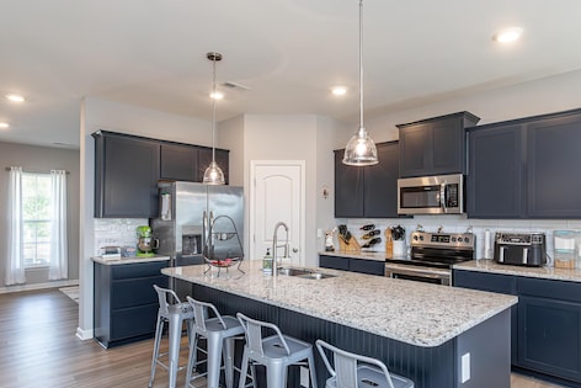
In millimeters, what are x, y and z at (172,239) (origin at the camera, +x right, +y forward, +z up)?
(-1319, 4417, -518)

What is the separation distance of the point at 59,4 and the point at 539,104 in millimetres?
4070

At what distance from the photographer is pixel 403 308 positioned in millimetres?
1925

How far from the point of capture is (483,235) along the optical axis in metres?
4.04

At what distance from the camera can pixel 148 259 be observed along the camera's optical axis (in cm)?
435

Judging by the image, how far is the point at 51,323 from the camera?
5.06 m

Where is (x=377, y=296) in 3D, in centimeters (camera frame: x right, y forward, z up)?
(51, 223, -60)

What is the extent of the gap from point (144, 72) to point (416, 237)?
11.1 feet

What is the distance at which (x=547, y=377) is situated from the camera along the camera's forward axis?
3.10m

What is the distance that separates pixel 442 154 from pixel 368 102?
1.10m

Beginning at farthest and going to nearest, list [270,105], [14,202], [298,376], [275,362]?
1. [14,202]
2. [270,105]
3. [298,376]
4. [275,362]

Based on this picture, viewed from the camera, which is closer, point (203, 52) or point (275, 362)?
point (275, 362)

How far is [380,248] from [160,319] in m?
2.94

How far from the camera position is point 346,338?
2.12 m

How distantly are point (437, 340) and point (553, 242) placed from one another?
112 inches

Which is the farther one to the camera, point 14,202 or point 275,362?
point 14,202

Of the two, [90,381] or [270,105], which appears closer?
[90,381]

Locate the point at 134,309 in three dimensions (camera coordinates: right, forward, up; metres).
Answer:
(-1.68, 4.23, -1.26)

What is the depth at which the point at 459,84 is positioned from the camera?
12.7 ft

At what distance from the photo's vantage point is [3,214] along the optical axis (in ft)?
23.3

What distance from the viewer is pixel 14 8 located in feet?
8.72

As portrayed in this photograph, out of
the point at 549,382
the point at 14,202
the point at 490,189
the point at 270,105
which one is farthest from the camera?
the point at 14,202

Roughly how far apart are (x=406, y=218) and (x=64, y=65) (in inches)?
154
